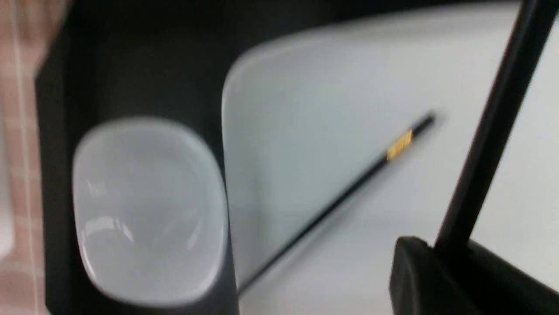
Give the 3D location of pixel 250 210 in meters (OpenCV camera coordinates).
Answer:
(-0.030, 0.036, 0.318)

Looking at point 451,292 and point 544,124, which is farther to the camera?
point 544,124

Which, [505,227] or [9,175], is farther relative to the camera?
[9,175]

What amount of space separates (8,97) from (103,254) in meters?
0.163

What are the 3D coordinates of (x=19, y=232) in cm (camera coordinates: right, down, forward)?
(-25.0, 6.4, 37.1)

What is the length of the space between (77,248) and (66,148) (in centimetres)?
8.7

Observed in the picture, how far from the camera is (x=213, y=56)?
0.308 metres

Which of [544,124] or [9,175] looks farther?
[9,175]

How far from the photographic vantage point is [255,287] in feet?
1.073

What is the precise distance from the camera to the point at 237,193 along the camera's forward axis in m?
0.316

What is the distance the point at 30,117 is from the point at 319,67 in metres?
0.258

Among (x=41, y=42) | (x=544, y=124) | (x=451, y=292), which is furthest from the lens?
(x=41, y=42)

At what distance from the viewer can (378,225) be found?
0.996 feet

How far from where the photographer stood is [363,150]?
0.296 metres

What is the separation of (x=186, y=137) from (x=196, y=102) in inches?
1.16

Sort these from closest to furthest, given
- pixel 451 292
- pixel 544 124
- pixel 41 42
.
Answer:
1. pixel 451 292
2. pixel 544 124
3. pixel 41 42

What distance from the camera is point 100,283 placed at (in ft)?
1.088

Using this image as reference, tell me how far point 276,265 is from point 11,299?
271 millimetres

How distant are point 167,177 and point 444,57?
0.228 meters

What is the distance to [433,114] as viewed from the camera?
0.282 meters

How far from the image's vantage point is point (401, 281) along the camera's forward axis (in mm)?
96

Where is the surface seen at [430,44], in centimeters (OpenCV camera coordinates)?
(9.6, -8.1, 26.7)

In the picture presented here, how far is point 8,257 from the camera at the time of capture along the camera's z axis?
37.8cm
